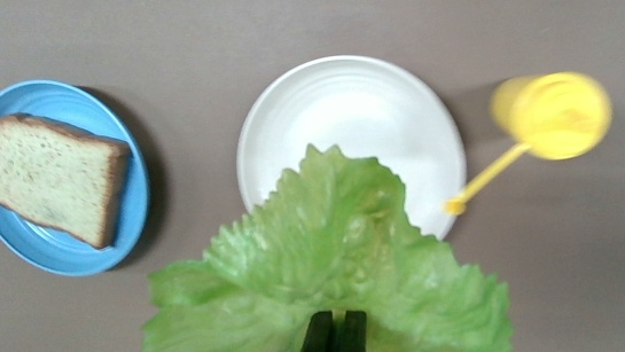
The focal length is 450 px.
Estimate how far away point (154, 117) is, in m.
0.437
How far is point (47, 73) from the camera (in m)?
0.448
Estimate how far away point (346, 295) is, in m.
0.157
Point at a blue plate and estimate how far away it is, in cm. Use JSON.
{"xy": [52, 250], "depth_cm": 48.1}
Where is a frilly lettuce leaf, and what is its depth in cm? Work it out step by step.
Location: (333, 243)
Endpoints: (152, 274), (458, 264)
Apparent size = sqrt((458 - 152)**2 + (274 - 264)**2) = 306 px
Physical size ~ 11.2 cm
Distance = focal length * physical size / apparent size = 450 * 11.2 / 306 = 16.5 cm
